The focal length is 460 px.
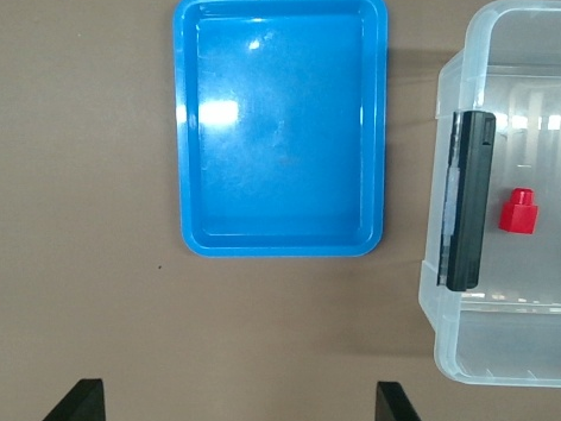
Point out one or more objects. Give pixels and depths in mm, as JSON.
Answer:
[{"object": "red block", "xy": [517, 212], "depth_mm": 592}, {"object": "tray", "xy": [282, 123], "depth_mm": 616}]

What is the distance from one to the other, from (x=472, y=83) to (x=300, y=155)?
23.8 centimetres

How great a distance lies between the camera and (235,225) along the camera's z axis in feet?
2.08

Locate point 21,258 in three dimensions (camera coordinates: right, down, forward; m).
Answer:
(-0.367, 0.068, 0.637)

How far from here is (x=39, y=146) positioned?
619 millimetres

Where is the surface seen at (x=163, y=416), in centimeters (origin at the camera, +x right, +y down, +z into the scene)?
(-17.5, 30.8, 66.7)

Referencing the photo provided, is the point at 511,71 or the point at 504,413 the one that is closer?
the point at 511,71

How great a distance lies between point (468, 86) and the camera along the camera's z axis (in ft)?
1.48

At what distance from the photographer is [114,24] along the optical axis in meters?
0.60

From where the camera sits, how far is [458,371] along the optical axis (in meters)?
0.48

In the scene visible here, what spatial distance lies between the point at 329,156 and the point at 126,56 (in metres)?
0.30

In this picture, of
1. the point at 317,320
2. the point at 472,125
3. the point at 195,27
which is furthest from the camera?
the point at 317,320

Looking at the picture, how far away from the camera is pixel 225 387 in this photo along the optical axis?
66.1cm

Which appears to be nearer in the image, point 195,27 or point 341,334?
point 195,27

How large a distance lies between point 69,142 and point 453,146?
0.48 metres

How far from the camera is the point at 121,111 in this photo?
0.61m

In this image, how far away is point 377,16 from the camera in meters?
0.58

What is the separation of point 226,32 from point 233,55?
0.03m
